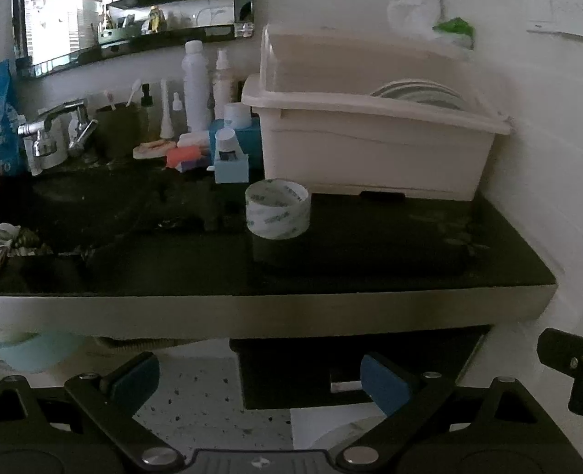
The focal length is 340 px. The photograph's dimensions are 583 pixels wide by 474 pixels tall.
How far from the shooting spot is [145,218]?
46.0cm

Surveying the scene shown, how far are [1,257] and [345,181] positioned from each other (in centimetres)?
52.9

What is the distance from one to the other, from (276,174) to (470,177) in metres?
0.328

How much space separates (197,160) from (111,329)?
0.346 m

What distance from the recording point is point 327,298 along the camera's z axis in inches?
13.73

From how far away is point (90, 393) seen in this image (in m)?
0.073

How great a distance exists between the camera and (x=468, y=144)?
479 mm

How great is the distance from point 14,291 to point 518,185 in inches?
29.74

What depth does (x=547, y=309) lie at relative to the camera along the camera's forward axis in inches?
15.69

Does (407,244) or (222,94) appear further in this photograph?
(222,94)

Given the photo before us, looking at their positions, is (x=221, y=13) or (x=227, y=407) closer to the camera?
(x=221, y=13)

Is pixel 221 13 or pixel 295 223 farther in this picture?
pixel 221 13

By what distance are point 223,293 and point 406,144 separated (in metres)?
0.341

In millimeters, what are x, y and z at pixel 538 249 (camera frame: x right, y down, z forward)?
(385, 7, 430)

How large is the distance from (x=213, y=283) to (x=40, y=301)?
21.7cm

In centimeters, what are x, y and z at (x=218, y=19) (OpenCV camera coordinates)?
(-14.1, -46.6, 60.5)

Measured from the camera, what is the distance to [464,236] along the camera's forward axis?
0.456m

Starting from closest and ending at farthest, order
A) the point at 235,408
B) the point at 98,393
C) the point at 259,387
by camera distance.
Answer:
the point at 98,393, the point at 259,387, the point at 235,408

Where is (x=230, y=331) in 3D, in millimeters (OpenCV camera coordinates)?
(-67, 105, 364)

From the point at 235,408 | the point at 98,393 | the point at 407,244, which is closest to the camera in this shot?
the point at 98,393

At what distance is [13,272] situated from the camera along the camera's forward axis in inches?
13.64

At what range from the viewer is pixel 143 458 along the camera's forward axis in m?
0.051

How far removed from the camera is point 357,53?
529 millimetres
